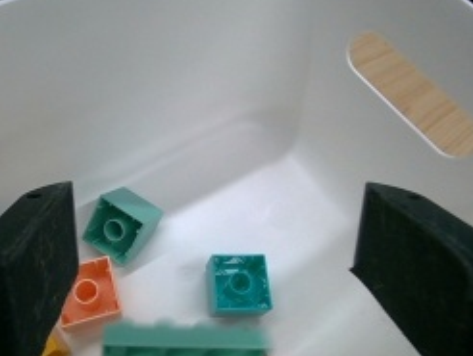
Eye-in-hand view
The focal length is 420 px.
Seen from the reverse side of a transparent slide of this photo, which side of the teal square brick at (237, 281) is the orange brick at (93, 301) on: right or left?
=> Right
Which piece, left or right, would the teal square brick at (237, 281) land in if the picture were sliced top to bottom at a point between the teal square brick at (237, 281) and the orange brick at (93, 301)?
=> Right
